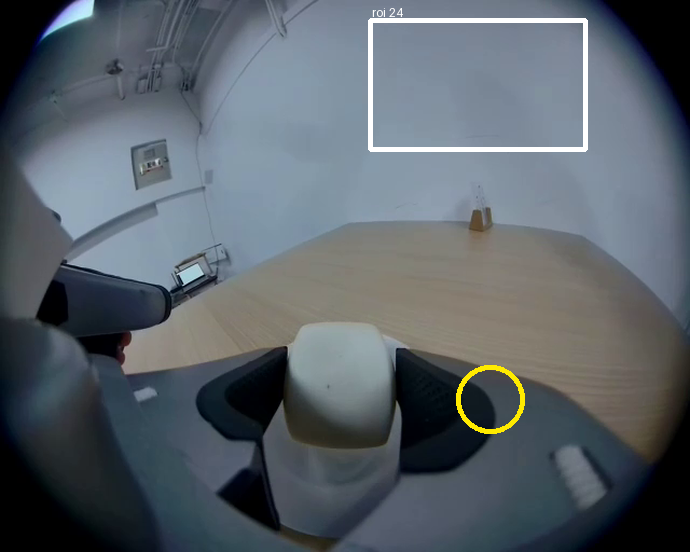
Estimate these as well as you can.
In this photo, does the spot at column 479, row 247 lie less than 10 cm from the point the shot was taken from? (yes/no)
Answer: No
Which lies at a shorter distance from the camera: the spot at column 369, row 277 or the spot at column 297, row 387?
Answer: The spot at column 297, row 387
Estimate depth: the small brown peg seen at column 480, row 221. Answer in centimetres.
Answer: 35.6 cm
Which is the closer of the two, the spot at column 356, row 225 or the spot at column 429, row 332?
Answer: The spot at column 429, row 332
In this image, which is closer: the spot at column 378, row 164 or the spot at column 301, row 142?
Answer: The spot at column 378, row 164
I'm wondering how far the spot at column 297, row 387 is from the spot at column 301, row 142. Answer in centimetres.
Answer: 95.8 cm
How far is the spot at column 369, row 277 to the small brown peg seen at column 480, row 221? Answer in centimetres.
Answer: 36.9 cm
